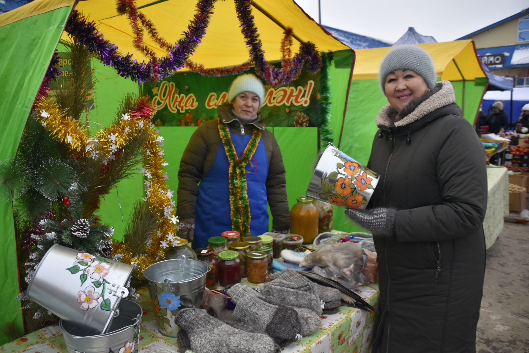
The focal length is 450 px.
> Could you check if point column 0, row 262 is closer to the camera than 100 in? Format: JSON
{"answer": true}
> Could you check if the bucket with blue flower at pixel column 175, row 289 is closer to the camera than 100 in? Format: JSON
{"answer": true}
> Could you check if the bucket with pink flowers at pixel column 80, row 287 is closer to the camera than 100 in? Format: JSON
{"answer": true}
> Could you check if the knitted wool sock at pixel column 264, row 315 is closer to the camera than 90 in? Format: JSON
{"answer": true}
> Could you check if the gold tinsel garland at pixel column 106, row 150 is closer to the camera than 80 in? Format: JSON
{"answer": true}
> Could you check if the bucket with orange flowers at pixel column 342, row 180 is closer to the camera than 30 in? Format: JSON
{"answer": false}
